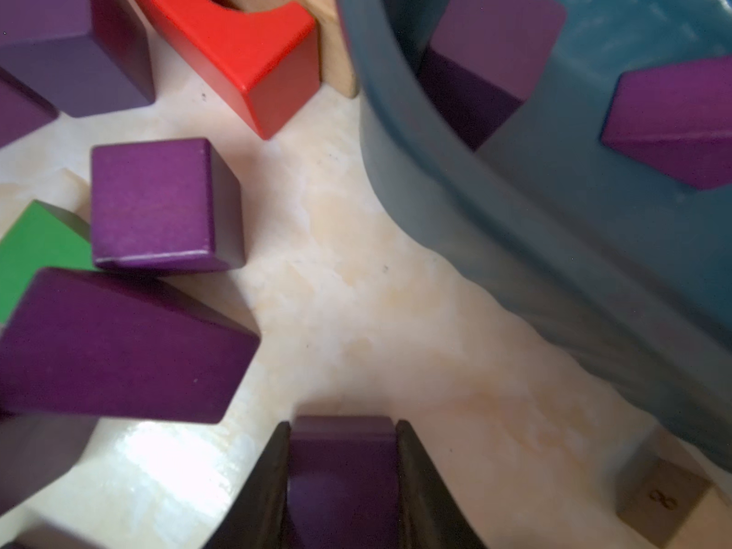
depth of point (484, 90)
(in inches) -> 3.3
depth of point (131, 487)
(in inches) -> 3.6
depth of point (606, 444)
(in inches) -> 4.4
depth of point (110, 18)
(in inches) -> 3.1
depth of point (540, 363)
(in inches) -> 4.4
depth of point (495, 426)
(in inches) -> 4.3
